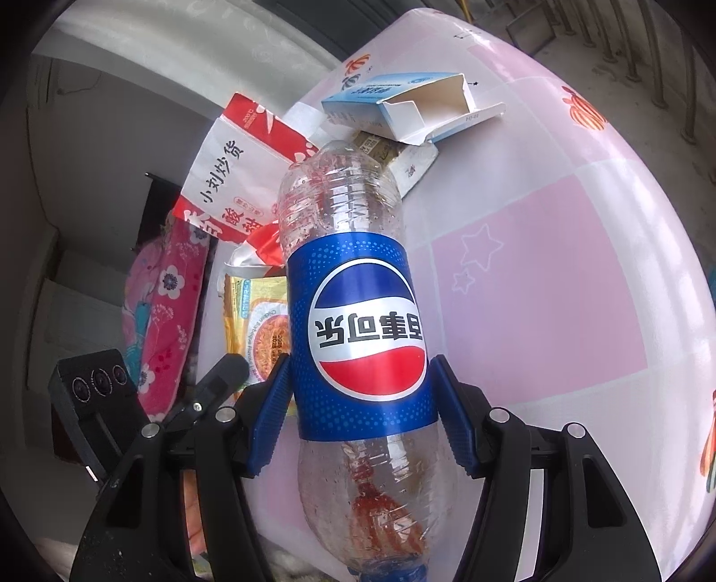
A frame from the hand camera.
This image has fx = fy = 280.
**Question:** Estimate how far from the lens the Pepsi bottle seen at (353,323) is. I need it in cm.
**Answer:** That's 9.7 centimetres.

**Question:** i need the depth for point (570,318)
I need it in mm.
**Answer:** Depth: 100 millimetres.

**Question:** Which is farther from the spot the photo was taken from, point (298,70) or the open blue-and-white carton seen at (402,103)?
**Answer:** It would be point (298,70).

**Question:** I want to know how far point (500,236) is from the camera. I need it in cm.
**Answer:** Approximately 13.6 centimetres.

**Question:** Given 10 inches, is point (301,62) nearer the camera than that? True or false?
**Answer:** false

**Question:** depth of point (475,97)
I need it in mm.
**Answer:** 168 millimetres, roughly.

